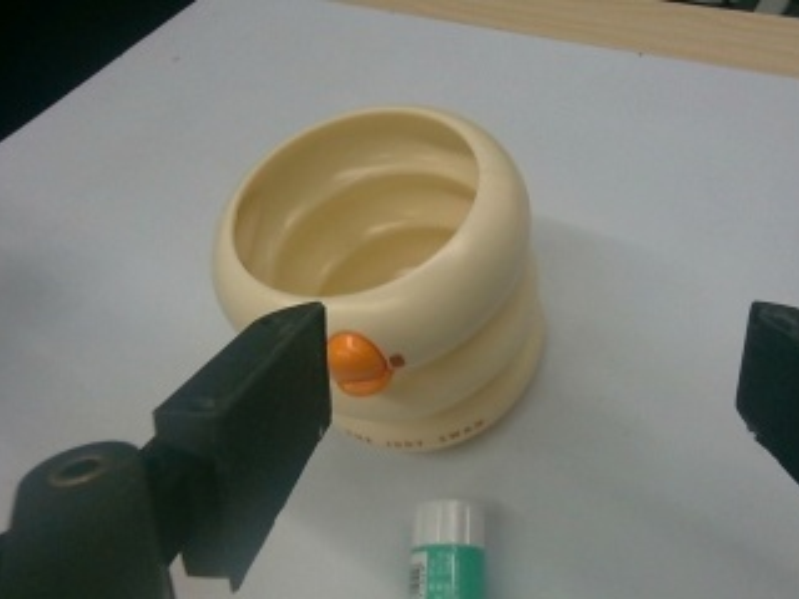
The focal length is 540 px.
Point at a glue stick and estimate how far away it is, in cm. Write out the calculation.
Pixel: (450, 517)
Edge pixels: (413, 549), (483, 549)
Size in pixels = 483 − 413 = 70 px
Physical size ≈ 2.3 cm
Distance = focal length × physical size / size in pixels = 540 × 2.3 / 70 = 17.7 cm
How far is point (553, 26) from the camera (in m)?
0.41
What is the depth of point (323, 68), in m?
0.39
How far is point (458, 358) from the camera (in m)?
0.16
